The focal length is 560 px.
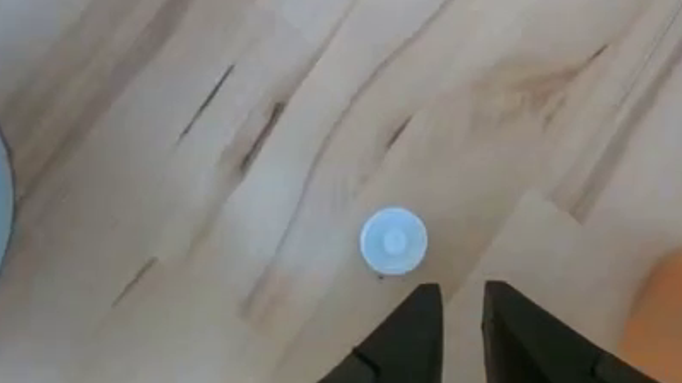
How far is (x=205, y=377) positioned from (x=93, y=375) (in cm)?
3.5

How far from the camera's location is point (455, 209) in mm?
174

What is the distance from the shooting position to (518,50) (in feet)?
0.581

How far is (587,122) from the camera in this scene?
0.566 ft

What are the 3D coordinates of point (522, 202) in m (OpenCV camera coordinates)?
(0.058, 0.004, 0.172)

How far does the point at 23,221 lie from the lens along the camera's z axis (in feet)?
0.618

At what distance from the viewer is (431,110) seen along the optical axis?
178 mm

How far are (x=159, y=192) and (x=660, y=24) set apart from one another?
0.172 metres

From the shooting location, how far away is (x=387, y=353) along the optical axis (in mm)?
73

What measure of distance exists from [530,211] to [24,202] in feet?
0.527

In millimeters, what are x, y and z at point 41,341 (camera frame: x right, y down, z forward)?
(-93, 47, 184)

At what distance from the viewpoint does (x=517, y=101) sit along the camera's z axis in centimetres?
17.6

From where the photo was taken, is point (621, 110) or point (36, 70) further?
point (36, 70)

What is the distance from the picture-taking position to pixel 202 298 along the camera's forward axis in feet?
0.591

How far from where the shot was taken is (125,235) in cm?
18.5

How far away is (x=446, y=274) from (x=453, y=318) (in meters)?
0.014

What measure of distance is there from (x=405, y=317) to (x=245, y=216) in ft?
0.340

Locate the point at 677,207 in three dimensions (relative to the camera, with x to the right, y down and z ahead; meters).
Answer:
(0.109, 0.005, 0.167)

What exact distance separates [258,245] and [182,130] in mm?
44

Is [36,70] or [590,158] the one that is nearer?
[590,158]
